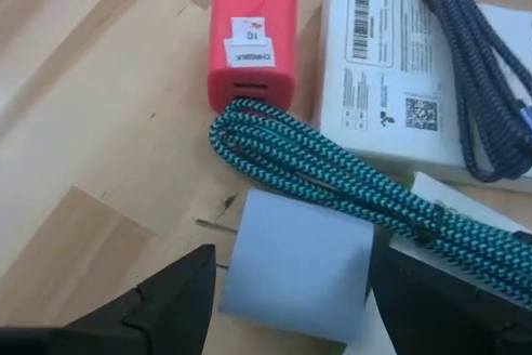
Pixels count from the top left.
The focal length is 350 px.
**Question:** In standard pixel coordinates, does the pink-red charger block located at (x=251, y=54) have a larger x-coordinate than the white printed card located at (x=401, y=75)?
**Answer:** No.

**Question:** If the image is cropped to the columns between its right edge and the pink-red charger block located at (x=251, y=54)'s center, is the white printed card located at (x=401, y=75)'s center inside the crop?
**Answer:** Yes.

